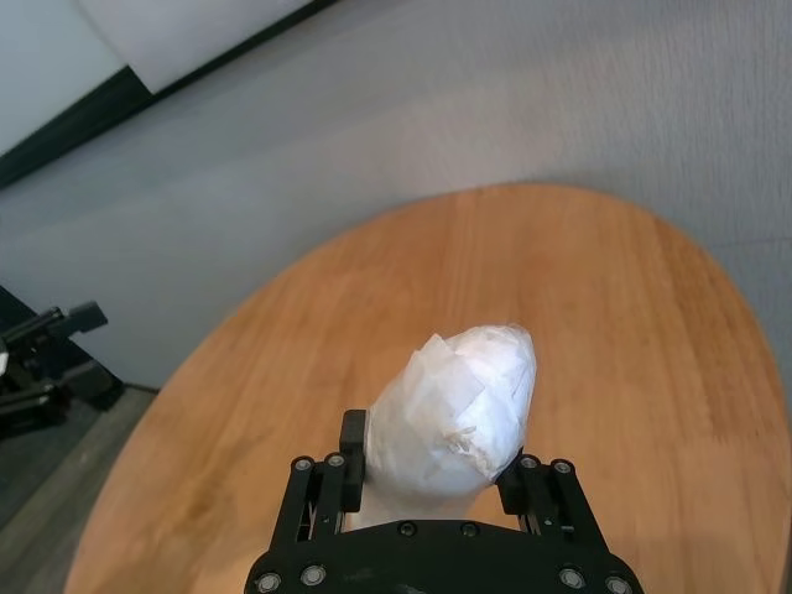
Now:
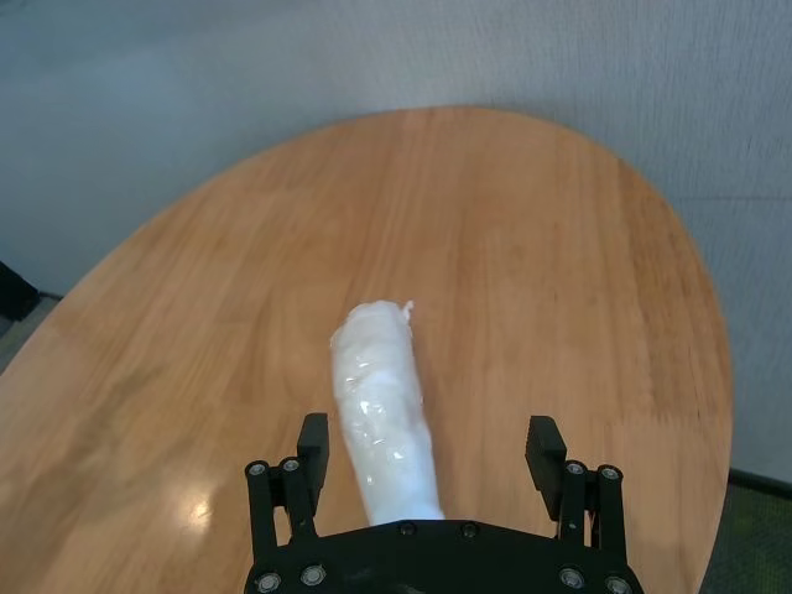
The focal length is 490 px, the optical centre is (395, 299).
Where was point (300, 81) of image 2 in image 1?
[362, 176]
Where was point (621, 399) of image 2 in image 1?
[682, 425]
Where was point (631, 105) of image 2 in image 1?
[661, 168]
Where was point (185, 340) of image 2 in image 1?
[281, 407]
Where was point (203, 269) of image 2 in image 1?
[291, 344]
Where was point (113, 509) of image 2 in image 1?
[232, 556]
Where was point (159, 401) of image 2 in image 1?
[263, 460]
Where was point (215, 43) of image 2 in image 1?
[290, 154]
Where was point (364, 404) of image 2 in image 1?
moved
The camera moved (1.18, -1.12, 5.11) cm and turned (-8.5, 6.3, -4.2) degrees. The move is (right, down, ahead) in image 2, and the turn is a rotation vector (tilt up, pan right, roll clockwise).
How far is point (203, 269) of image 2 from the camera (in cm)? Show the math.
Match in image 1: (291, 344)
Lens distortion: small
With the camera's turn undone = (291, 344) rotated by (8.5, -6.3, 4.2) degrees = (233, 261)
Disparity in x = 233 - 203 = 30 px
Pixels from centre = 233 - 395 = -162 px
Depth = (focal length × move right - pixels from centre × move ahead) / disparity = (490 × 1.18 - (-162) × 5.11) / 30 = (578.2 - (-827.82)) / 30 = 1406.02 / 30 = 46.9 cm
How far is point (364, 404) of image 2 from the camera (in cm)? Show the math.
Match in image 1: it moved, so can't triangulate
Depth by eye ≈ 24.9 cm
